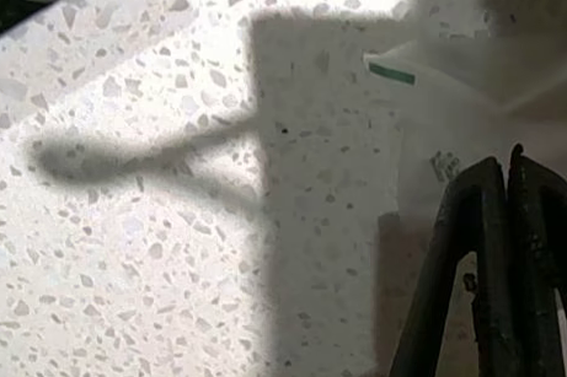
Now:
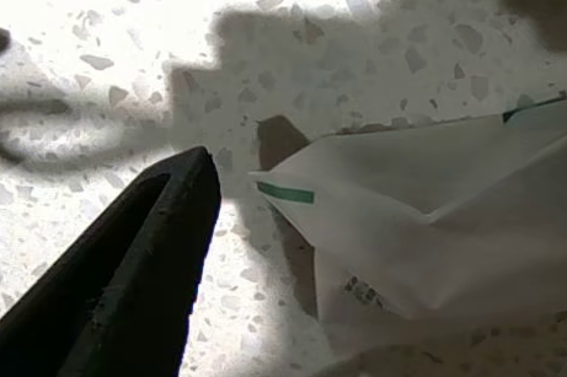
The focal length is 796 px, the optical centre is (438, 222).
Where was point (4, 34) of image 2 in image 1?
out of view
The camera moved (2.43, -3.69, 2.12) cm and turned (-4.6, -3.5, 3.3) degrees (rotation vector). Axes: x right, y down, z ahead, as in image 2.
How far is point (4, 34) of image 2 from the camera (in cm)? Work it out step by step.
Match in image 1: out of view, so can't triangulate
Estimated depth ≈ 14.6 cm
